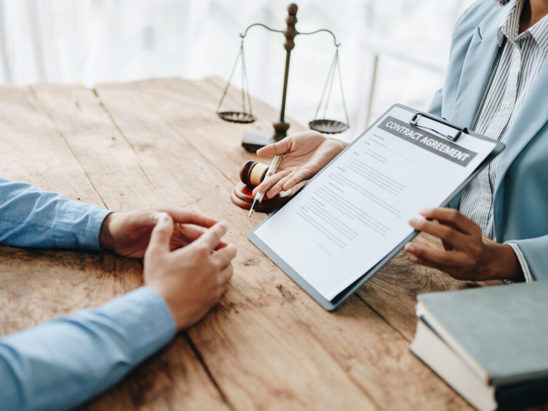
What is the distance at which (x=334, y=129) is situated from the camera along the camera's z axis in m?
1.44

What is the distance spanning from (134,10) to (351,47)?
1.72 metres

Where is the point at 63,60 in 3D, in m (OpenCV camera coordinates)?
(-1.15, -0.79, 2.64)

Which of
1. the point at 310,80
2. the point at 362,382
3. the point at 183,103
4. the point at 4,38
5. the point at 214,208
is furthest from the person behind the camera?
the point at 310,80

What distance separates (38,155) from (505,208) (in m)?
1.17

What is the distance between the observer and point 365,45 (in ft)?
11.2

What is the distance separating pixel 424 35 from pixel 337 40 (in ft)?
2.62

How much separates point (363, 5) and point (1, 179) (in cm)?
318

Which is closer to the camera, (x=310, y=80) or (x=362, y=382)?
(x=362, y=382)

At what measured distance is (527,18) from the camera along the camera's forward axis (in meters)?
1.23

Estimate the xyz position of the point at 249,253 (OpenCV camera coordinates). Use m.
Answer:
(-0.05, 0.09, 0.95)

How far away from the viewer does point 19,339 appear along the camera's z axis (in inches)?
24.1

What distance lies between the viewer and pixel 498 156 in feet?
3.71

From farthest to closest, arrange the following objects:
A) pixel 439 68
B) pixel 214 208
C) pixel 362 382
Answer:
pixel 439 68 → pixel 214 208 → pixel 362 382

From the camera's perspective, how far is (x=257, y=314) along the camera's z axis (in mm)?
792

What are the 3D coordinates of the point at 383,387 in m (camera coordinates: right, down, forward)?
(0.15, 0.25, 0.67)

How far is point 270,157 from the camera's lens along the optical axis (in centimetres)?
130

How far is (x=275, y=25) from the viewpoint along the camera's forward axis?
333 cm

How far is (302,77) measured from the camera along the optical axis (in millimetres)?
3725

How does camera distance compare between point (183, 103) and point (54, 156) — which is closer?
point (54, 156)

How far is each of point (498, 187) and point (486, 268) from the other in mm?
298

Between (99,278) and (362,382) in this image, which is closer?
(362,382)

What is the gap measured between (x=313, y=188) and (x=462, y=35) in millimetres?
720
